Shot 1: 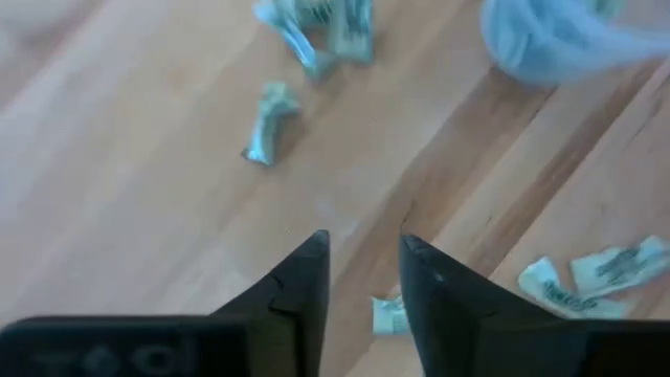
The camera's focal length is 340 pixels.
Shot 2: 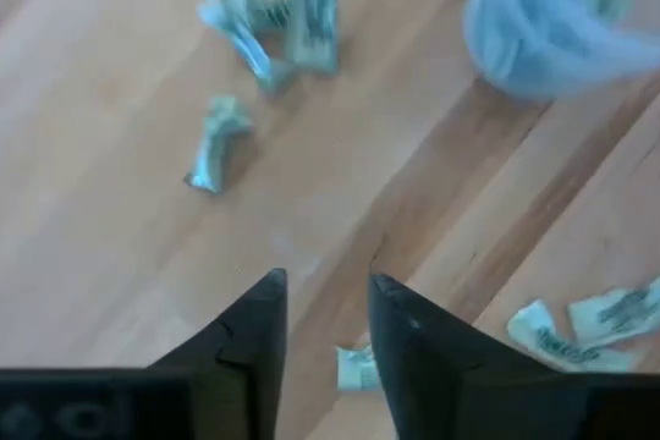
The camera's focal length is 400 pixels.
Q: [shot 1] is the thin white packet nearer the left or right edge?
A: Right.
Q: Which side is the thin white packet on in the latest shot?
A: Right.
